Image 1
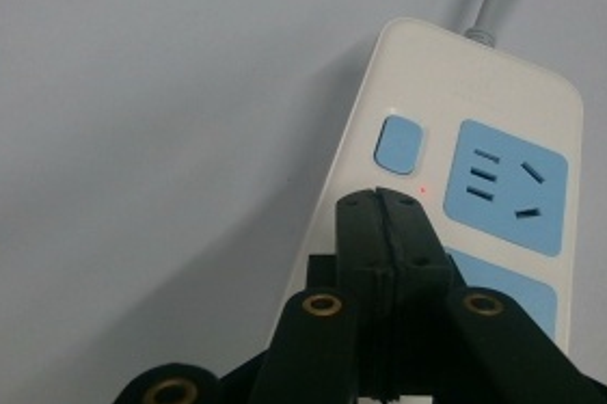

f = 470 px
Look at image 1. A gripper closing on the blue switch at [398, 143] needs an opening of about 1.1 centimetres.
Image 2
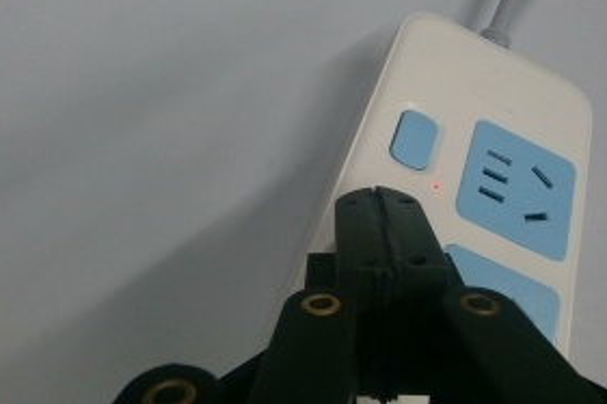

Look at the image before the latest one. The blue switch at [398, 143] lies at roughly 13.0 centimetres from the camera.
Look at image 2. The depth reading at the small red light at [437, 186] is 12.5 centimetres.
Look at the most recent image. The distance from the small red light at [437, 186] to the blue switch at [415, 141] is 1.4 centimetres.
